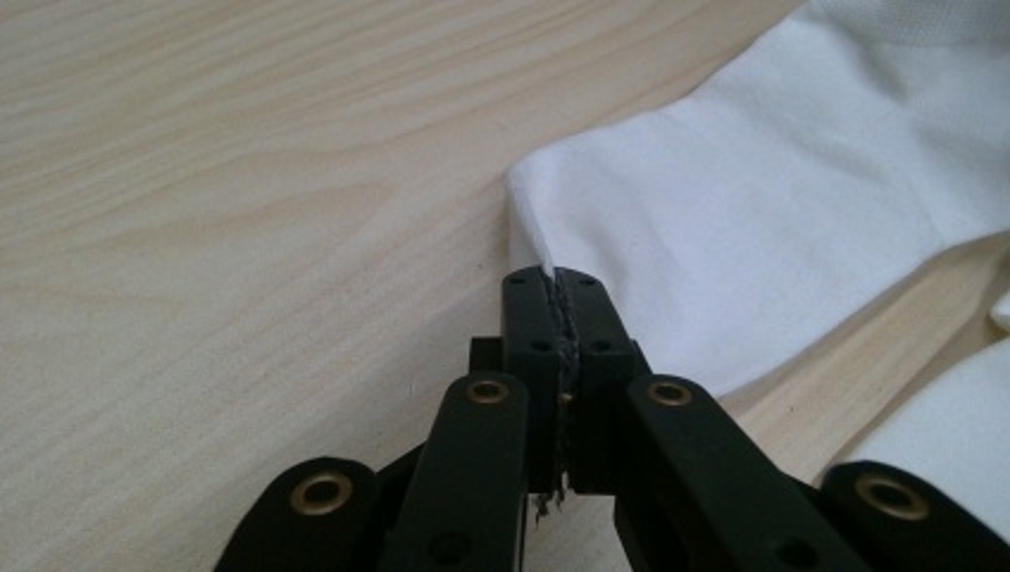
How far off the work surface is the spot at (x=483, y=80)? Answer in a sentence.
It's 0.0 centimeters up.

